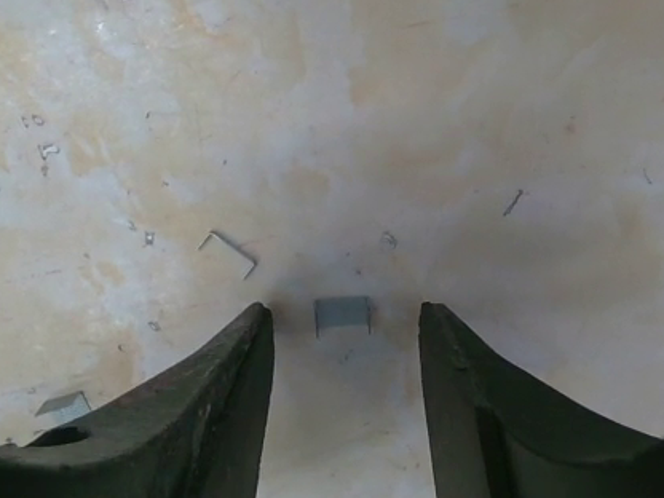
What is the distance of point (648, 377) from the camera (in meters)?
0.162

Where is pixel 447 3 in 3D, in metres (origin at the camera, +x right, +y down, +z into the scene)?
(0.025, -0.052, 0.130)

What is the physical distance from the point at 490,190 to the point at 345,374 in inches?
2.29

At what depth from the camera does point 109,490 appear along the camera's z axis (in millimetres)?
48

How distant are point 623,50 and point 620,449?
0.100 m

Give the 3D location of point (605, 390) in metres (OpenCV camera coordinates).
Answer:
(0.073, 0.037, 0.162)

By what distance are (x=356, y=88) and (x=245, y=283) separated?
0.052 m

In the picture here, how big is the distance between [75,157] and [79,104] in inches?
0.46

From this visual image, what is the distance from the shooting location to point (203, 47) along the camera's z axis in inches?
5.21

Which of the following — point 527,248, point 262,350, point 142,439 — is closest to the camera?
point 142,439

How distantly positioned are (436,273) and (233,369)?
0.207 ft

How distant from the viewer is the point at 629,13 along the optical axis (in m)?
0.131

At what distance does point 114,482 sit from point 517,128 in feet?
0.383

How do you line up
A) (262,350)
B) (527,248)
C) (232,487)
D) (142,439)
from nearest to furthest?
(142,439)
(232,487)
(262,350)
(527,248)

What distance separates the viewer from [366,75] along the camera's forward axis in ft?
0.442

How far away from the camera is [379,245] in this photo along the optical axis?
0.148 meters

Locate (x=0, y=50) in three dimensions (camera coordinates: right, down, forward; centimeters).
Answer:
(-6.9, -4.1, 13.2)

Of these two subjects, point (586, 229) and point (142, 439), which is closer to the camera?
point (142, 439)

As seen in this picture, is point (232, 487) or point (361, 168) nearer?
point (232, 487)

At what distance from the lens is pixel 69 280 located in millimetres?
149

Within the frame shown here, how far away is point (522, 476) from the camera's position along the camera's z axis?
0.061 metres

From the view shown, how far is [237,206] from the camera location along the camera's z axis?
14.4 centimetres
